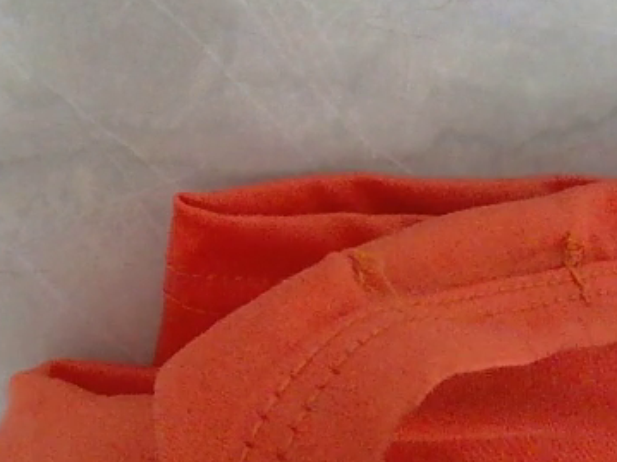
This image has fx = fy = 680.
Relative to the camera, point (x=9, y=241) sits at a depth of 10.8 centimeters.
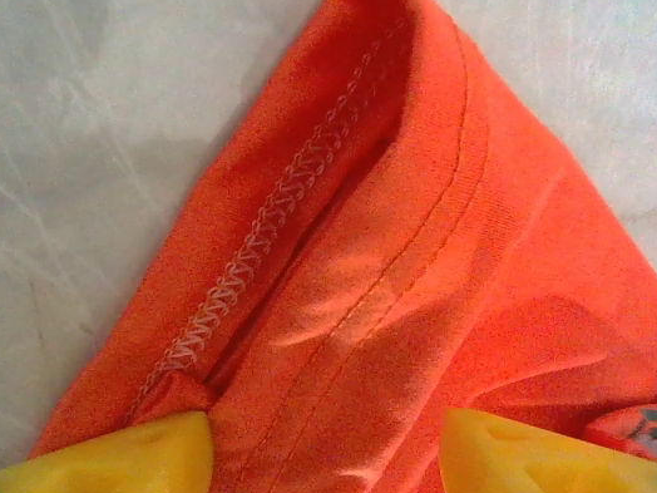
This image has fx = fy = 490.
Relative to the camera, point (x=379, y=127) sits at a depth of 7.8 centimeters.
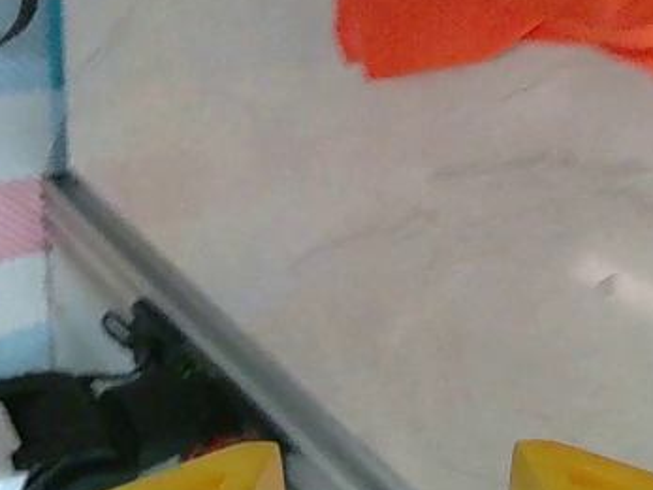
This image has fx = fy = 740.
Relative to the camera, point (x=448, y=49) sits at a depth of 28.8 centimeters.
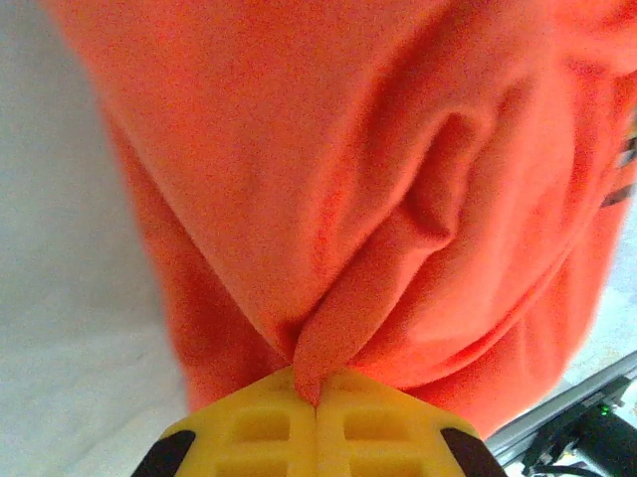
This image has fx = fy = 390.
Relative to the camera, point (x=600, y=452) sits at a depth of 39.1 centimeters.
